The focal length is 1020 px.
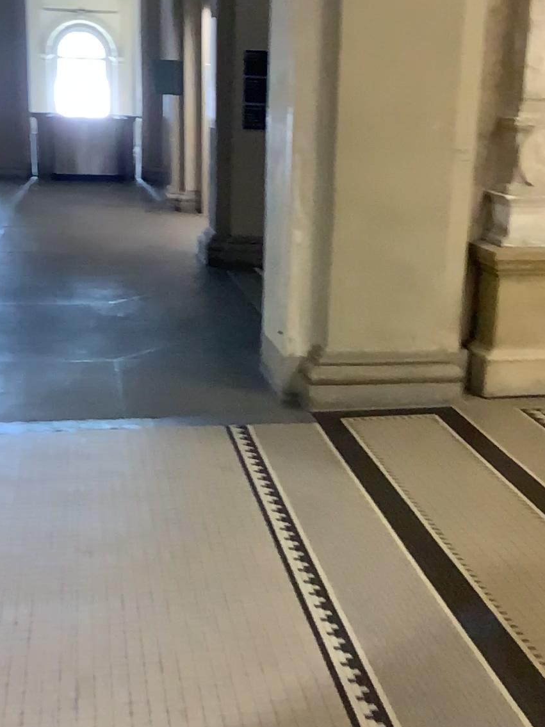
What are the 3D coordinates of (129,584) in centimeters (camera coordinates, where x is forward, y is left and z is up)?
(319, 45, -69)

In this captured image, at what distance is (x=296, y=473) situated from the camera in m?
4.15

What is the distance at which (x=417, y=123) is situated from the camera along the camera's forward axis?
15.5 feet

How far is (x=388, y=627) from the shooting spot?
2.99 m

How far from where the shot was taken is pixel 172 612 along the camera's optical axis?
3.03 m

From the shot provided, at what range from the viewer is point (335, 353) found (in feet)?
16.4

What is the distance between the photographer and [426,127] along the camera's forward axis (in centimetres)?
474

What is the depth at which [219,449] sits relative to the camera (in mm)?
4368

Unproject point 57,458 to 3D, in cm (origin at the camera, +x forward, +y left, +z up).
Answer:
(420, 88, -39)

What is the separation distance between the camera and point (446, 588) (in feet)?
10.6

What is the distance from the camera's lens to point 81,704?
2.57m

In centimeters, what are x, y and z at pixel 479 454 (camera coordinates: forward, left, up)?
(442, -90, -39)
